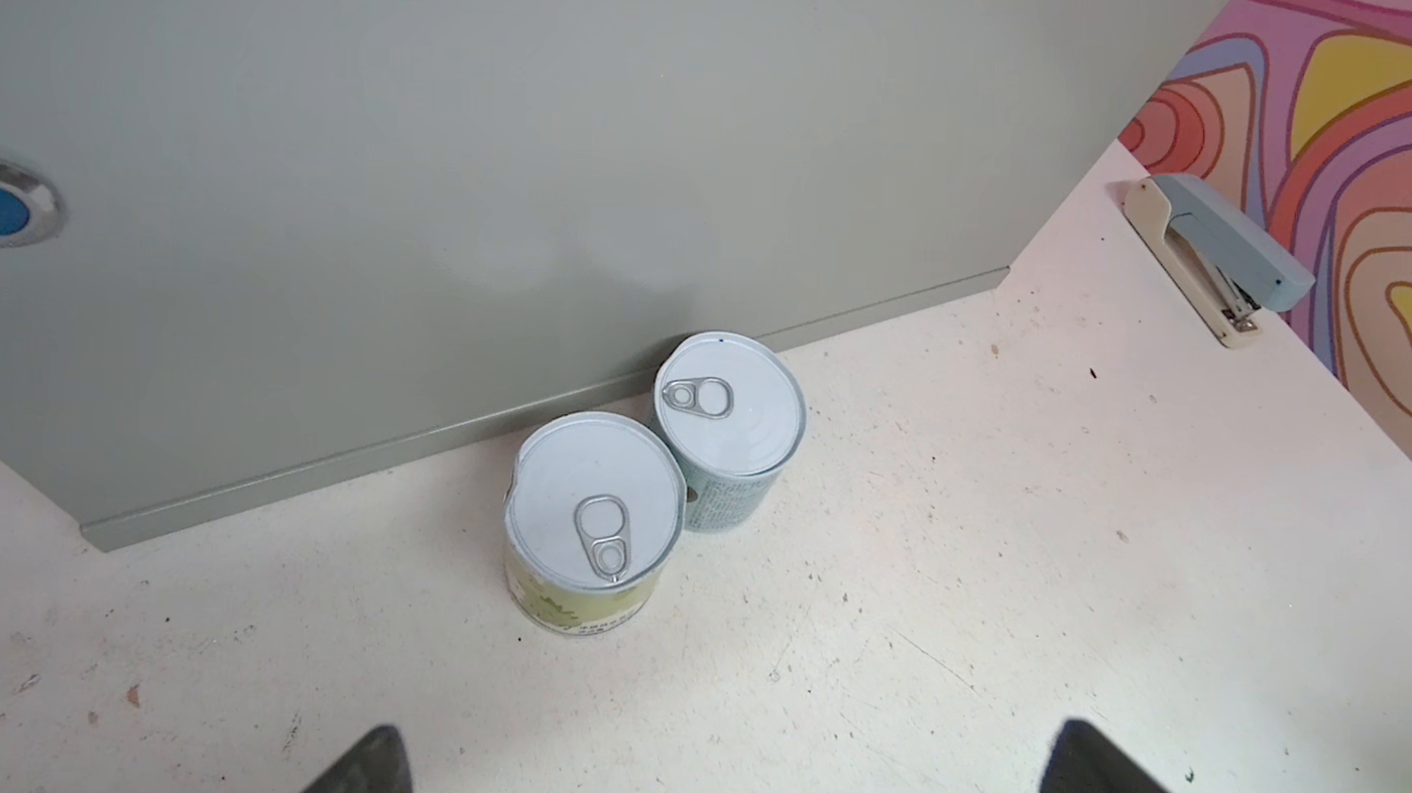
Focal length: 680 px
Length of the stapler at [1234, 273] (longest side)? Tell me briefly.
around 13.1cm
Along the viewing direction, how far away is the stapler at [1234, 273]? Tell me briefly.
It's roughly 53.5cm from the lens.
